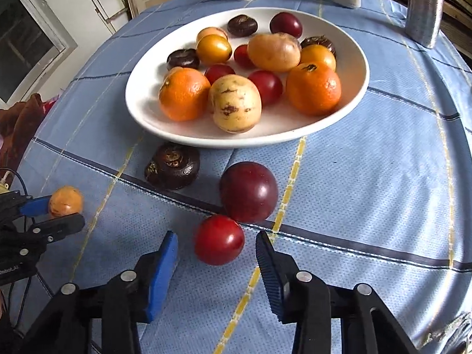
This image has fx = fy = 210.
Question: Looking at the picture, what's the actual width of the dark fruit @ 249,192? In metres, please.
Answer: 0.036 meters

Question: From the camera, how far is the orange @ 184,90? In metres, please.
Answer: 0.152 meters

